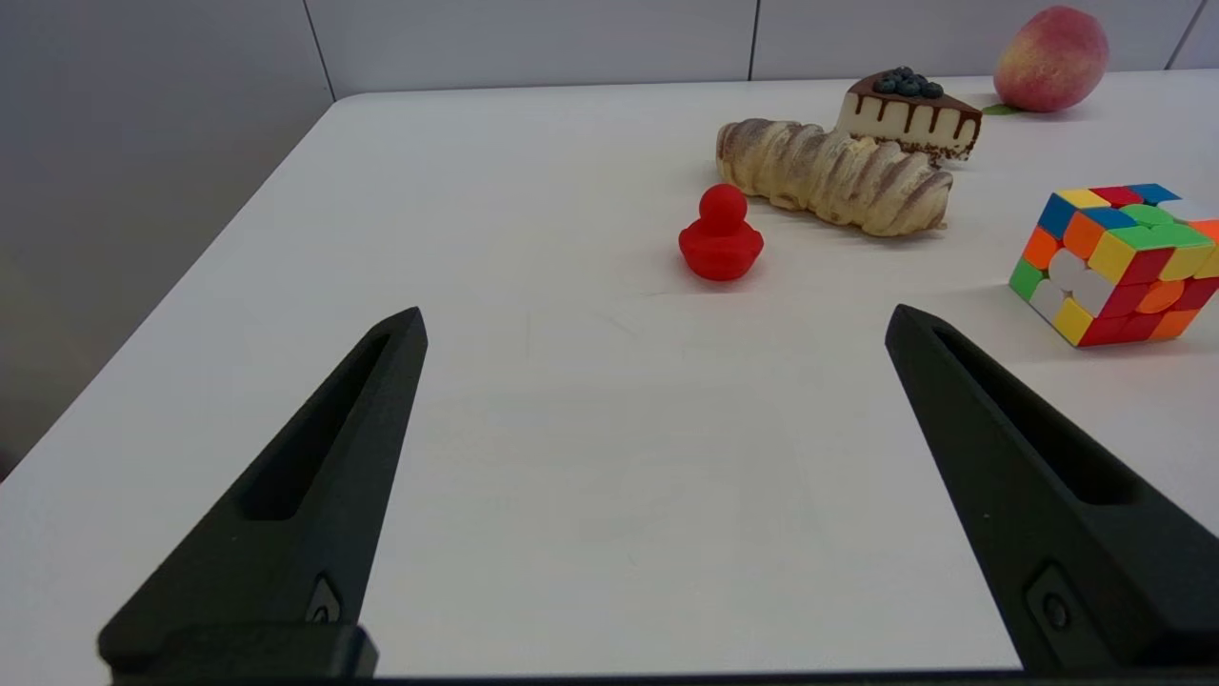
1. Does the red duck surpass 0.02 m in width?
Yes
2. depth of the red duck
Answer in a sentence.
It's 0.331 m away.
